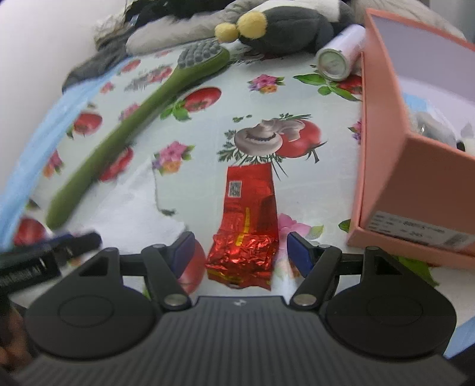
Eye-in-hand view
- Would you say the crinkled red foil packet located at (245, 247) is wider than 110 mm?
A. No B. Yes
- A. No
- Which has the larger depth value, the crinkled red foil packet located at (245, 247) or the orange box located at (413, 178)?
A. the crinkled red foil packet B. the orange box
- A. the crinkled red foil packet
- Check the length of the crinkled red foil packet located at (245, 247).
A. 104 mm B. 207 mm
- A. 104 mm
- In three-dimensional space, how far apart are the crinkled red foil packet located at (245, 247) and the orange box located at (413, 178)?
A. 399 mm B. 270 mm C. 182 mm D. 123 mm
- D. 123 mm
